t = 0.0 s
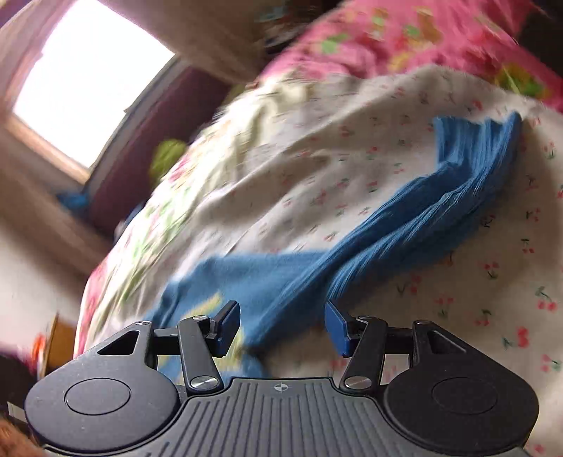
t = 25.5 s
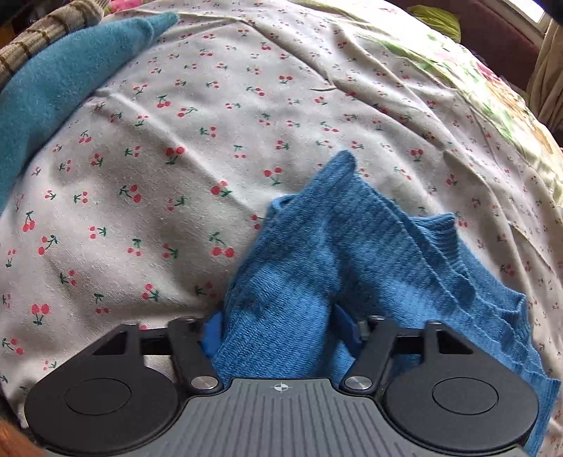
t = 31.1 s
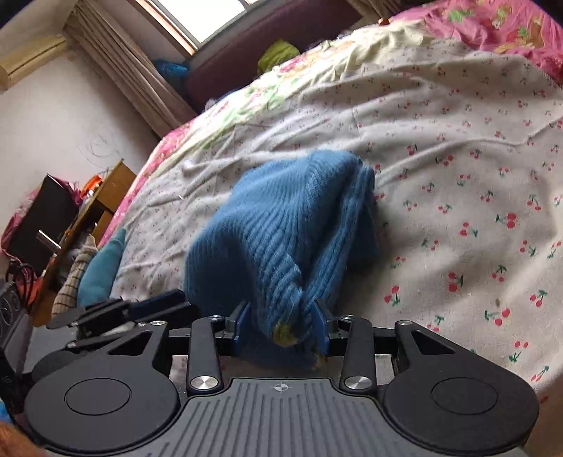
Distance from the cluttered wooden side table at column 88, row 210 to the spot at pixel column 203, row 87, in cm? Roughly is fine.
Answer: 148 centimeters
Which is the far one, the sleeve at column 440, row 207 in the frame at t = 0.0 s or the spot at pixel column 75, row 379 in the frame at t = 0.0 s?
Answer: the sleeve at column 440, row 207 in the frame at t = 0.0 s
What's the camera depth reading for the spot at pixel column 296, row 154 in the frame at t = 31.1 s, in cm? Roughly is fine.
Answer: 38 centimeters
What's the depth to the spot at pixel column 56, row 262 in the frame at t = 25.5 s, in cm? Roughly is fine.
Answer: 13 centimeters
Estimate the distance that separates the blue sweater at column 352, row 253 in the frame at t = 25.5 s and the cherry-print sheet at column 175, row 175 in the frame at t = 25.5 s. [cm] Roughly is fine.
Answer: 13 centimeters
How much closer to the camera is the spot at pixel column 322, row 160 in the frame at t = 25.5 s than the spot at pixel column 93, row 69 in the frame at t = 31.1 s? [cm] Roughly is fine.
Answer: 148 centimeters
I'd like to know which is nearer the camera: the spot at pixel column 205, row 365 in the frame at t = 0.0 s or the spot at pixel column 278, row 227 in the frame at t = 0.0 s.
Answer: the spot at pixel column 205, row 365 in the frame at t = 0.0 s
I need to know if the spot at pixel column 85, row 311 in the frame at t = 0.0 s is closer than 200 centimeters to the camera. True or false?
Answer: true
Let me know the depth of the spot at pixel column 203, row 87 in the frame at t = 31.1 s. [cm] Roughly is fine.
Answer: 200 centimeters
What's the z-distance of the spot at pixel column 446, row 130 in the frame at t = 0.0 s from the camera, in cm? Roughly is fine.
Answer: 19 centimeters
